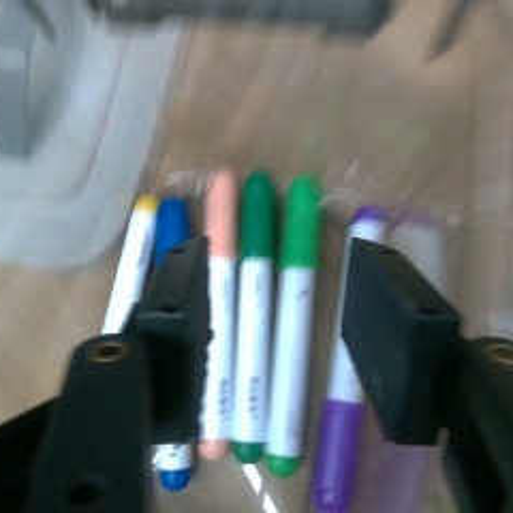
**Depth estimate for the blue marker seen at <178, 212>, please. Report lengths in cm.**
23.9 centimetres

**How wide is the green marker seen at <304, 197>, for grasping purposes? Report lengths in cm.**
1.6 centimetres

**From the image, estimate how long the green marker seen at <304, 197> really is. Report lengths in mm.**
136 millimetres

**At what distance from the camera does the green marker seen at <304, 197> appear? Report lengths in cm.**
22.0 centimetres

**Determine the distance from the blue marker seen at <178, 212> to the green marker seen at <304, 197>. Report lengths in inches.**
2.6 inches

